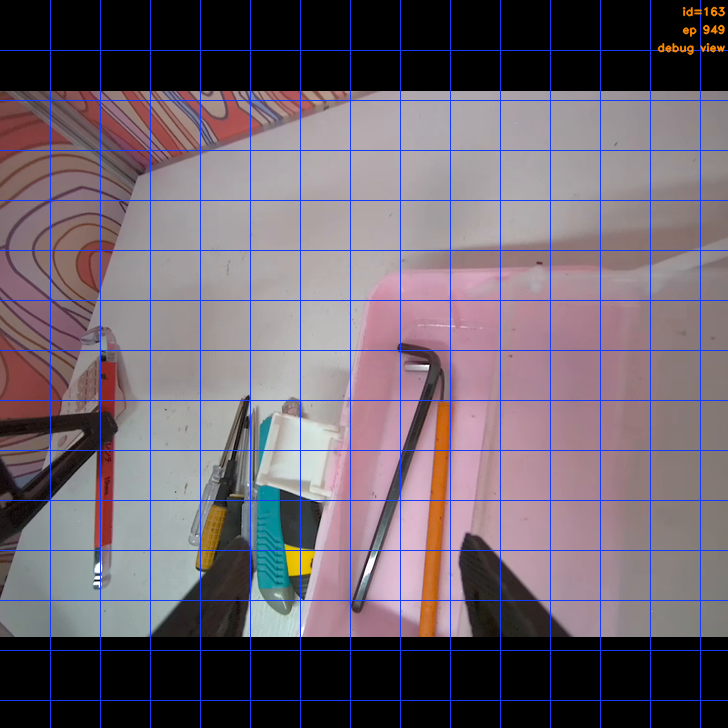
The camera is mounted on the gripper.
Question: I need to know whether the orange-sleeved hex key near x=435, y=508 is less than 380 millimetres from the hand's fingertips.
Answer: yes

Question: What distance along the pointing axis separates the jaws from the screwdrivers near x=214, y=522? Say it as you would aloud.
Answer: one hundred fifty-six millimetres

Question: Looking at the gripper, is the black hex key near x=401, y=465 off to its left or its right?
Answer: right

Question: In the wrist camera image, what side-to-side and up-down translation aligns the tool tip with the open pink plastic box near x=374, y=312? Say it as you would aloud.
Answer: right twenty millimetres / up twenty millimetres

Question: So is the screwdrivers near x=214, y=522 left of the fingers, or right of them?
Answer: left

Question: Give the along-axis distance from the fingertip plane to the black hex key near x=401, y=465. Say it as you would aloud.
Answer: one hundred thirty-five millimetres

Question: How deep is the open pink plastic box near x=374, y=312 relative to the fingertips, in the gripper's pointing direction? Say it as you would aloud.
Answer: one hundred sixty-five millimetres

